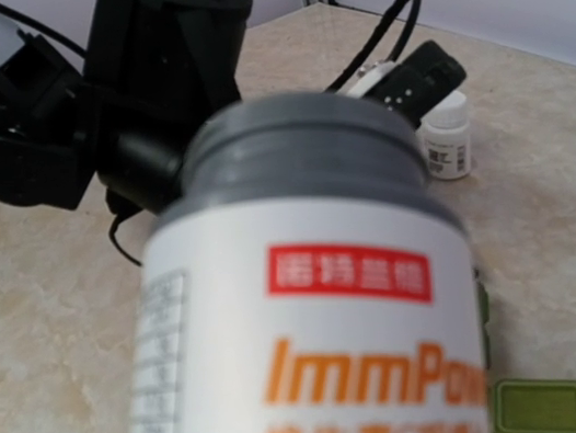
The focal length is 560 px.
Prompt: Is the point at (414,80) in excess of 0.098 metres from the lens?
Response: yes

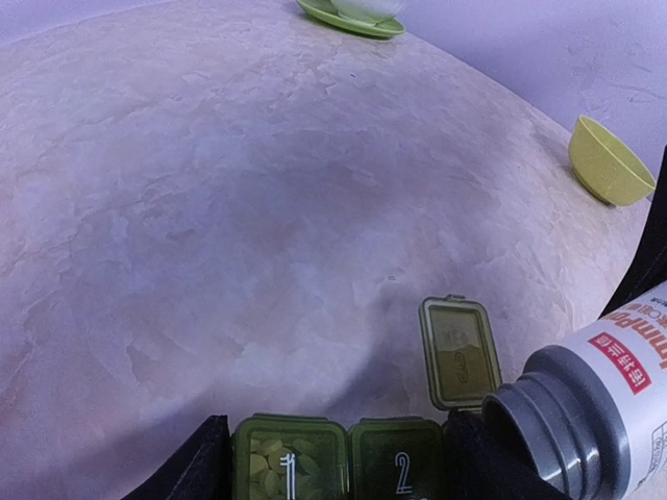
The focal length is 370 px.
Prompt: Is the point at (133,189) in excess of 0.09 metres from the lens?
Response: yes

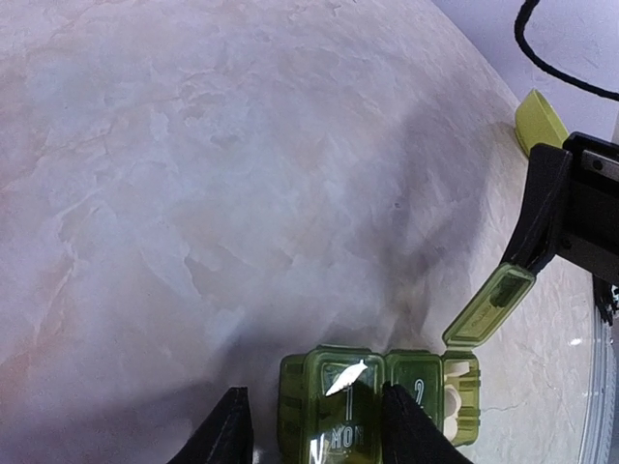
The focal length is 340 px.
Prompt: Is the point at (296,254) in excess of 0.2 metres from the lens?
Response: no

